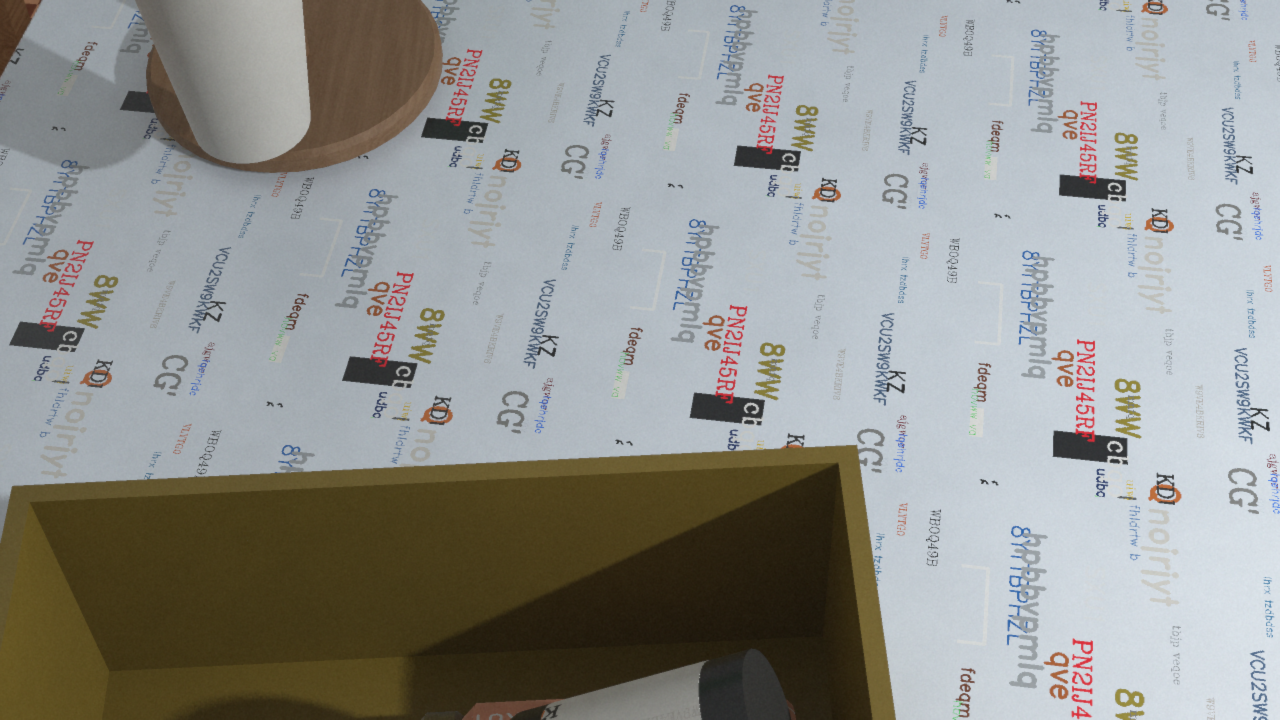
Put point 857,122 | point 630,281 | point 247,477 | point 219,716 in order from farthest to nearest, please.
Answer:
point 857,122, point 630,281, point 219,716, point 247,477

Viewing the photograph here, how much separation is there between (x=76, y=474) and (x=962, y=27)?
1.635 ft

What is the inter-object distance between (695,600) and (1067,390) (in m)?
0.212

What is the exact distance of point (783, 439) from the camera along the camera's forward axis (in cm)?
83.4

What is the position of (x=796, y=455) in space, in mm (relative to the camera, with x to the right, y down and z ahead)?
(55, 34, 680)

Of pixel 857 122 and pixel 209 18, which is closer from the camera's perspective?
pixel 209 18

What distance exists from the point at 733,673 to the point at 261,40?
36.9cm

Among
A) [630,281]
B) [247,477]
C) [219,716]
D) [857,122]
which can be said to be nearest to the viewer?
[247,477]

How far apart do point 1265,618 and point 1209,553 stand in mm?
36

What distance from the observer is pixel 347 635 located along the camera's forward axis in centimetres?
75.3

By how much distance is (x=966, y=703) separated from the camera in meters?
0.750

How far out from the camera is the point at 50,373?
869 mm

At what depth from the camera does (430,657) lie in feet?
2.514

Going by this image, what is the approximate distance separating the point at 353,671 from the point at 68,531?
0.132 m

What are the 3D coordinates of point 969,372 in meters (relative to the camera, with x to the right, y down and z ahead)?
(0.147, 0.006, 0.855)

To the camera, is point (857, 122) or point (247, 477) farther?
point (857, 122)

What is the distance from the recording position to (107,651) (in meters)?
0.754

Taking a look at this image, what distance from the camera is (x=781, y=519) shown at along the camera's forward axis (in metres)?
0.703

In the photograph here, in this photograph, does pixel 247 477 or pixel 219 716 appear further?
pixel 219 716

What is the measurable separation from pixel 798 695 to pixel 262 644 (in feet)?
0.693

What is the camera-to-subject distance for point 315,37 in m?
0.989

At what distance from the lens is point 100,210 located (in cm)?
93.3

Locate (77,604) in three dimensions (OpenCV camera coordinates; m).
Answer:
(-0.213, 0.093, 0.727)
